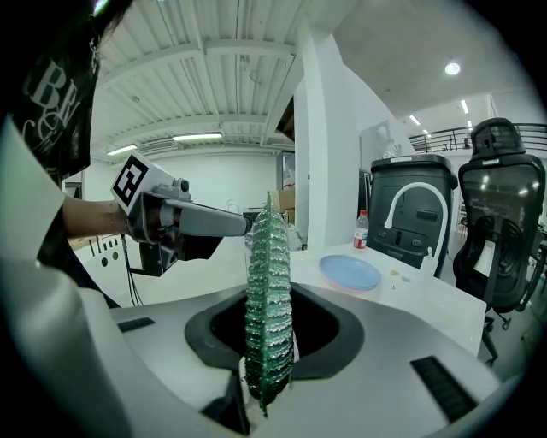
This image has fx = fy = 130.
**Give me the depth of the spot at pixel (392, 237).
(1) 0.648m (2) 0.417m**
(1) 0.648m

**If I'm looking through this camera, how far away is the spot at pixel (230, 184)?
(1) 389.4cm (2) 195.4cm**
(1) 389.4cm

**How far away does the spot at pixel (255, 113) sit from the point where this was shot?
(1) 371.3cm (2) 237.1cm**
(2) 237.1cm

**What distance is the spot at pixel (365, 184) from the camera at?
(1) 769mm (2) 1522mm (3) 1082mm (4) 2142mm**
(3) 1082mm

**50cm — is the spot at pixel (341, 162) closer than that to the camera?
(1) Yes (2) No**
(2) No

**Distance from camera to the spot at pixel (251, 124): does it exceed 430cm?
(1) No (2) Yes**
(1) No

